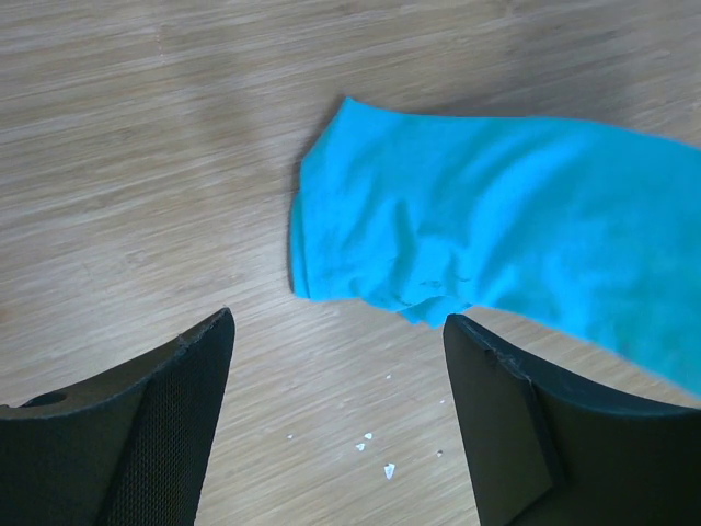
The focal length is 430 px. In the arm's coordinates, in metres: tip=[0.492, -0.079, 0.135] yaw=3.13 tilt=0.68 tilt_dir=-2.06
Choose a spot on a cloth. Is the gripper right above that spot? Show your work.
Cloth: pixel (420, 236)
Spot straight below the gripper: (274, 243)
Error right in the image ≈ 0.078 m
Error up in the image ≈ 0.005 m
Image right, in the arm's axes = (cos(yaw), sin(yaw)) = (cos(3.13), sin(3.13)) = (-1.000, 0.012)
Image up, in the arm's axes = (-sin(yaw), cos(yaw)) = (-0.012, -1.000)
Move = error right * image right + error up * image up = 0.078 * (-1.000, 0.012) + 0.005 * (-0.012, -1.000) = (-0.078, -0.004) m
Goal = tip + move = (0.492, -0.079) + (-0.078, -0.004) = (0.414, -0.083) m
Length of the move = sqrt((-0.078)^2 + (-0.004)^2) = 0.078 m
Lined up (within 0.02 m)? 0.078 >= 0.02, so no
